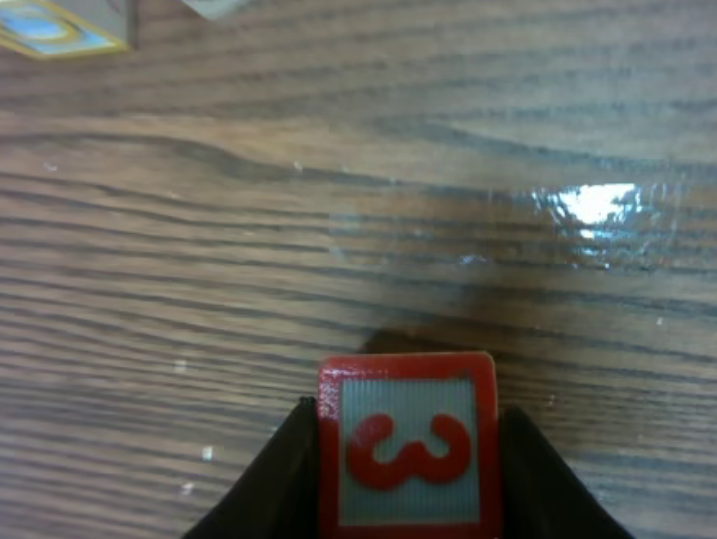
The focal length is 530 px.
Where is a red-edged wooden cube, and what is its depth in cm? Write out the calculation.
Position in the image: (406, 405)
Endpoints: (321, 445), (496, 445)
Size in pixels = 496 - 321 = 175 px
Real size ≈ 2.8 cm
Depth = focal length · real size / size in pixels = 530 · 2.8 / 175 = 8.5 cm
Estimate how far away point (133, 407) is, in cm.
13.6
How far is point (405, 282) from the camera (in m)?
0.126
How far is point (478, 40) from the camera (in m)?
0.126
